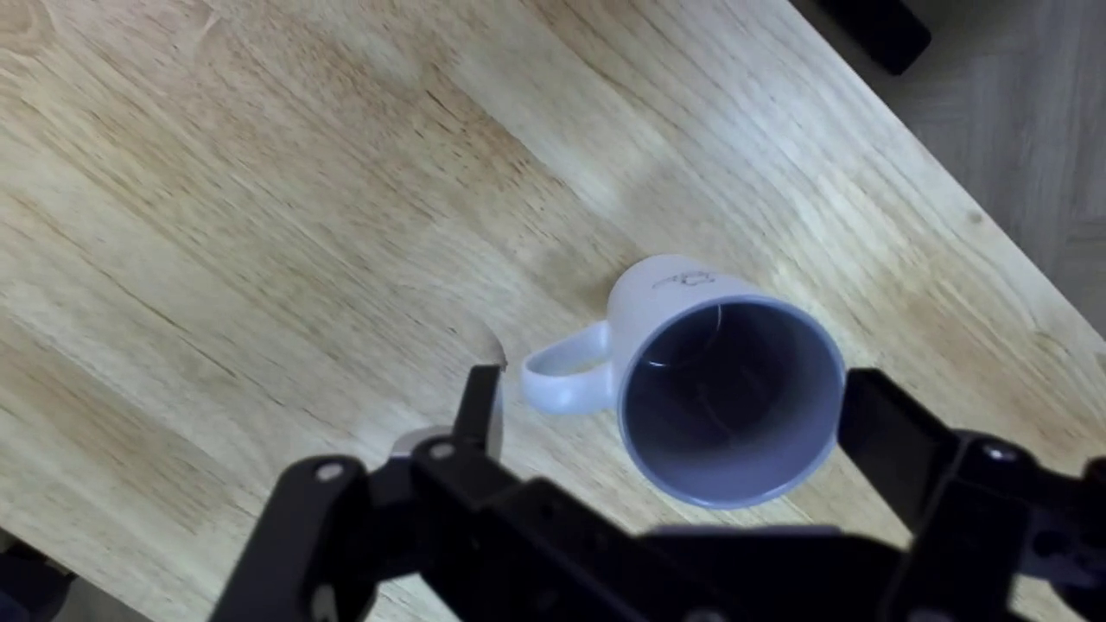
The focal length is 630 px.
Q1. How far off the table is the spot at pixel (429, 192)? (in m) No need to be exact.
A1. 0.00 m.

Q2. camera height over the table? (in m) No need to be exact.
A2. 0.34 m.

